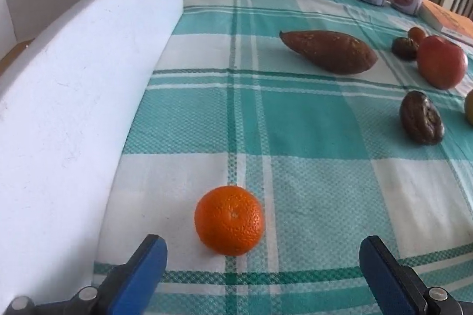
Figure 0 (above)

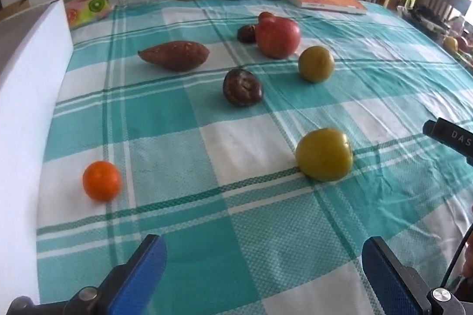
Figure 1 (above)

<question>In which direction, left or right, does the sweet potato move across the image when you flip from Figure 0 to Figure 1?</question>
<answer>left</answer>
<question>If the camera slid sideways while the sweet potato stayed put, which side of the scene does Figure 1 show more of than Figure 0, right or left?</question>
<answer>right</answer>
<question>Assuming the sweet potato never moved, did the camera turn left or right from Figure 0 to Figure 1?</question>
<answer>right</answer>
